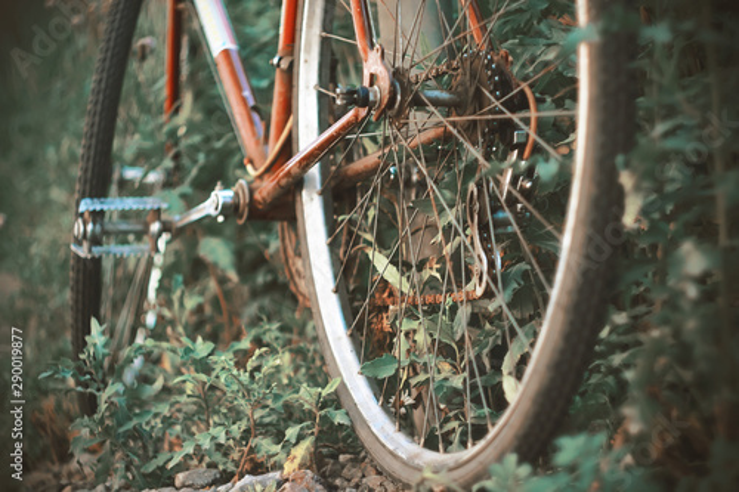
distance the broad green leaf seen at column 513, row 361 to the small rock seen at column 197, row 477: 38.7cm.
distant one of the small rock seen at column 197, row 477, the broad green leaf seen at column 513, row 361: The small rock.
